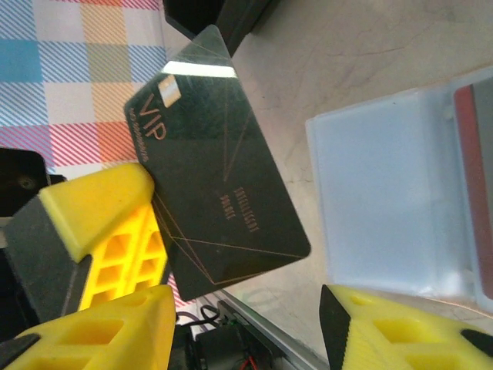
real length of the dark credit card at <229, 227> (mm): 83
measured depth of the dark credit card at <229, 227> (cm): 9.8
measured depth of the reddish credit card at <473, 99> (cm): 11.6
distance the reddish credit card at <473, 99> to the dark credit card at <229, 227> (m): 0.106
